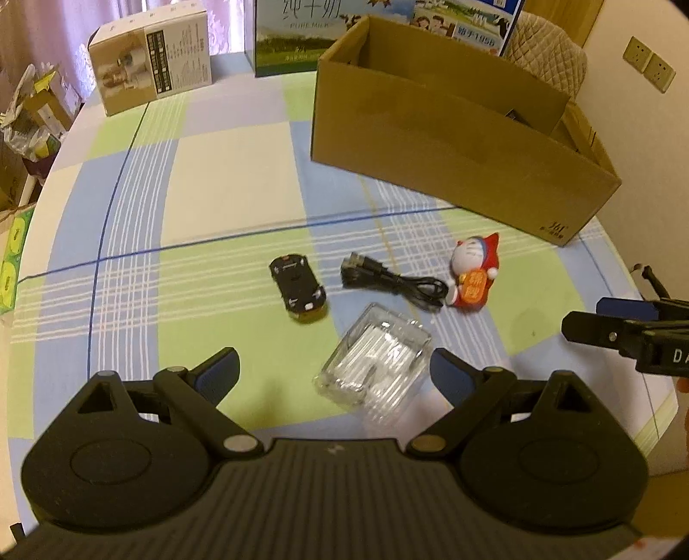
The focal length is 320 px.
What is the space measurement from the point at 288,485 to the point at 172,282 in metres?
0.259

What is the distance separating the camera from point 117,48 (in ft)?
0.932

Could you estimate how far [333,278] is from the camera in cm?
28.8

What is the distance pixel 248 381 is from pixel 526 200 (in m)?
0.332

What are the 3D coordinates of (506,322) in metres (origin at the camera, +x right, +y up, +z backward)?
(0.167, -0.046, -0.283)

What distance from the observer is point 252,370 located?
0.239m

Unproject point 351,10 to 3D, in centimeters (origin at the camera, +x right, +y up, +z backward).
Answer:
(2.4, 42.5, -38.6)

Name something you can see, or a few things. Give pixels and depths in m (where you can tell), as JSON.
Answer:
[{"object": "toy car", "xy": [297, 287], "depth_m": 0.256}, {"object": "clear plastic case", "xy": [373, 366]}]

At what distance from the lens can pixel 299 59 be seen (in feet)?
1.463

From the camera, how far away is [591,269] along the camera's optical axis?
0.334m

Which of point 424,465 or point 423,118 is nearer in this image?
point 424,465

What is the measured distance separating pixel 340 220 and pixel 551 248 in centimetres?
27.2

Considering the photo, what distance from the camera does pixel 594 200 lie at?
0.264m

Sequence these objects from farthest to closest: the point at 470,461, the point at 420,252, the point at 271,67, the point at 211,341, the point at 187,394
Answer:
the point at 271,67 → the point at 420,252 → the point at 211,341 → the point at 187,394 → the point at 470,461

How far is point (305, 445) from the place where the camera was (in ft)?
0.202

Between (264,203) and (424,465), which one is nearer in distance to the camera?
(424,465)

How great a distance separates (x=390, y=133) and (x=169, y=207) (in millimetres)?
240

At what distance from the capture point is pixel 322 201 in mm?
328
